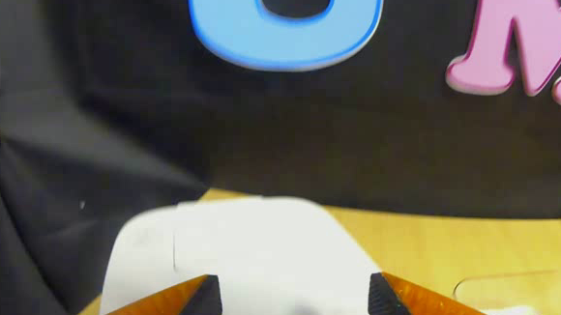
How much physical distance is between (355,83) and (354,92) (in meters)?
0.016

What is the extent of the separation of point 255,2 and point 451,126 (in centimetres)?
37.5

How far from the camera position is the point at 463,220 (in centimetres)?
56.0

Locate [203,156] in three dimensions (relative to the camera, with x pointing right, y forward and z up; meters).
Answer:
(-0.151, 0.593, 0.002)

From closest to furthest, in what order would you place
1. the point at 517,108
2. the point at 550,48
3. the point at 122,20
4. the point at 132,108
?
1. the point at 550,48
2. the point at 517,108
3. the point at 122,20
4. the point at 132,108

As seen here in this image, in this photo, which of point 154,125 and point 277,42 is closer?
point 277,42

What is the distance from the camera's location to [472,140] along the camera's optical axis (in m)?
0.450

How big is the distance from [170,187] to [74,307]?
1.736 feet

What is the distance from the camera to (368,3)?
1.195 feet

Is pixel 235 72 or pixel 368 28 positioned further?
pixel 235 72

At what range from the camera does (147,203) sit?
0.690 metres

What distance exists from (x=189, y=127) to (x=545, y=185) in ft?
2.361

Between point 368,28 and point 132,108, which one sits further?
point 132,108

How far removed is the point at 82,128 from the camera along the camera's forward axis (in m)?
0.584

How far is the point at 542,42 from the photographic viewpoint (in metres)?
0.305

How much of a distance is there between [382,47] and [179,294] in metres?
0.416

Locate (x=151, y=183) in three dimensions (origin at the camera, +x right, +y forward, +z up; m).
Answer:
(-0.294, 0.660, -0.069)

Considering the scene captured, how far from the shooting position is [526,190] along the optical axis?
476 mm

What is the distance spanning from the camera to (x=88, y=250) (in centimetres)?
65.0

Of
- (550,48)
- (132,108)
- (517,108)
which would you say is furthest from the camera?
(132,108)

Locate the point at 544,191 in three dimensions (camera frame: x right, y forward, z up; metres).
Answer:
(0.540, 0.462, -0.091)

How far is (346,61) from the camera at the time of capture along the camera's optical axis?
420mm

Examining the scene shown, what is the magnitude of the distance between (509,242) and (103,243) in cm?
92.8
